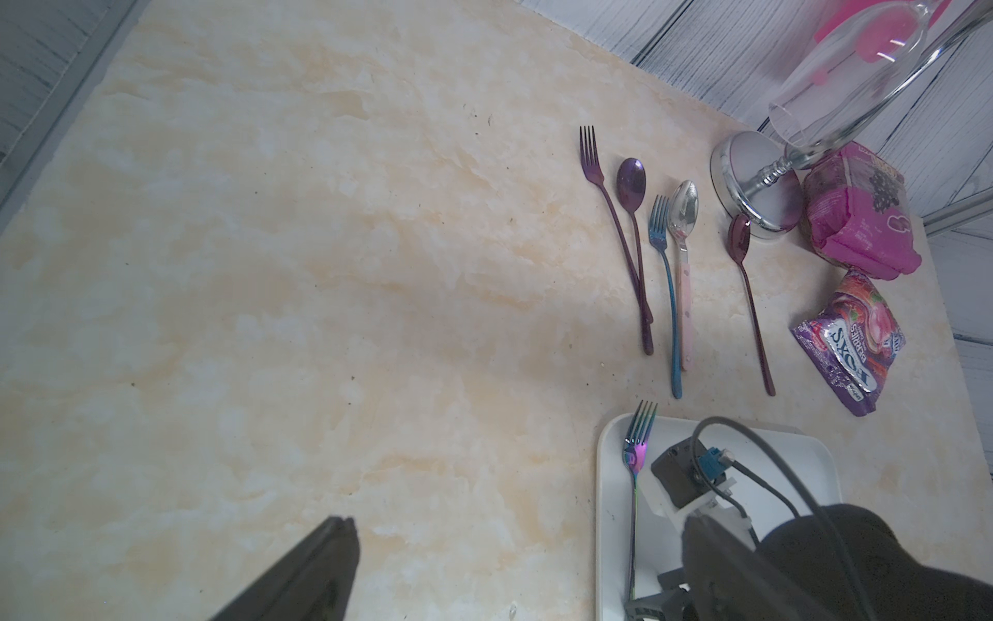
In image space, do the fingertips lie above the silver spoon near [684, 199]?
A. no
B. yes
A. no

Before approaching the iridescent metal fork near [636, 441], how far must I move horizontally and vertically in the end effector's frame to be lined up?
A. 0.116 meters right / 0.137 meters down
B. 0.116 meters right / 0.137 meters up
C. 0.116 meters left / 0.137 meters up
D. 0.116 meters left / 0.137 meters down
A. 0.116 meters right / 0.137 meters down

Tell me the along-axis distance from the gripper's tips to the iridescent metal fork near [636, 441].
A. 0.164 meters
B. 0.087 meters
A. 0.164 meters

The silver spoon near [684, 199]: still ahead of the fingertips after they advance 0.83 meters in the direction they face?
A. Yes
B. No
B. No

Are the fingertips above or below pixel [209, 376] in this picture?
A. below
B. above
A. below

